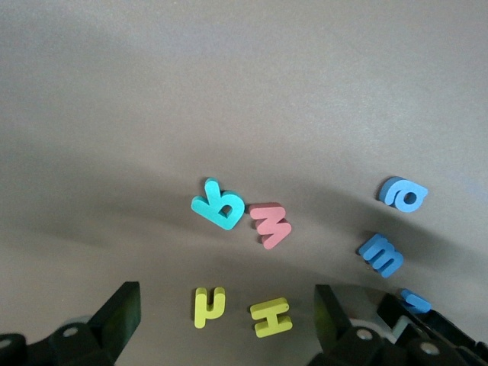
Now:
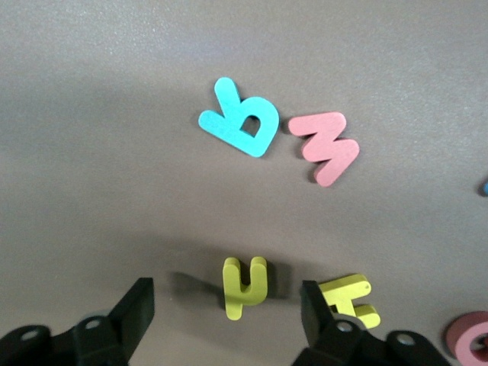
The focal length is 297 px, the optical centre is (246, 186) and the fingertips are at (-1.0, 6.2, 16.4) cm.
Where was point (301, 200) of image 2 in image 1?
[252, 255]
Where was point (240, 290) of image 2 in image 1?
[206, 308]
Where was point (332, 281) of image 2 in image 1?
[265, 302]
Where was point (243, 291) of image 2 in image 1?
[207, 309]
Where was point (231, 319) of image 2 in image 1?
[197, 327]
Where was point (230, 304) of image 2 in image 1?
[198, 317]
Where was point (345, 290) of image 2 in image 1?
[273, 308]
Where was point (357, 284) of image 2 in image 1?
[281, 305]
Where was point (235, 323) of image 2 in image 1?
[198, 330]
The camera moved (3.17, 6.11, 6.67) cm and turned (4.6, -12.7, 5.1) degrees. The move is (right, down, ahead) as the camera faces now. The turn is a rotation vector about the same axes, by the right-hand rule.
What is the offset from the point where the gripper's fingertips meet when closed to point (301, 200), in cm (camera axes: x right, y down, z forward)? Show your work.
Same point in image 1: (252, 255)
Lens distortion: small
Corrected for the turn = (252, 255) rotated by (-4.6, 12.7, -5.1) degrees = (328, 280)
Shift in y = 280 - 200 = 80 px
Pixels from centre = 280 - 186 = 94 px
Depth = (focal length × move down - pixels from centre × move ahead) / shift = (297 × 6.11 - 94 × 6.67) / 80 = (1814.67 - 626.98) / 80 = 1187.69 / 80 = 14.8 cm
Right of the camera = (x - centre x) × depth / focal length = (301 - 246) × 14.8 / 297 = 2.7 cm
Down from the camera = (y - centre y) × depth / focal length = (200 - 186) × 14.8 / 297 = 0.7 cm
From the fingertips = (right, down, depth) - fingertips = (2.7, 0.7, 14.8) - (-1.0, 6.2, 16.4) = (3.7, -5.5, -1.6) cm
If I closed now, would that point be between the fingertips? no
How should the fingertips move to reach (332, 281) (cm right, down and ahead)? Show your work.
Same point in image 1: (265, 302)
Lens distortion: small
Corrected for the turn = (265, 302) rotated by (-4.6, 12.7, -5.1) degrees = (348, 331)
Shift in y = 331 - 281 = 50 px
Pixels from centre = 331 - 186 = 145 px
Depth = (focal length × move down - pixels from centre × move ahead) / shift = (297 × 6.11 - 145 × 6.67) / 50 = (1814.67 - 967.15) / 50 = 847.52 / 50 = 17.0 cm
Right of the camera = (x - centre x) × depth / focal length = (332 - 246) × 17.0 / 297 = 4.9 cm
Down from the camera = (y - centre y) × depth / focal length = (281 - 186) × 17.0 / 297 = 5.4 cm
From the fingertips = (right, down, depth) - fingertips = (4.9, 5.4, 17.0) - (-1.0, 6.2, 16.4) = (5.9, -0.8, 0.6) cm
If I closed now, would that point be between the fingertips? no
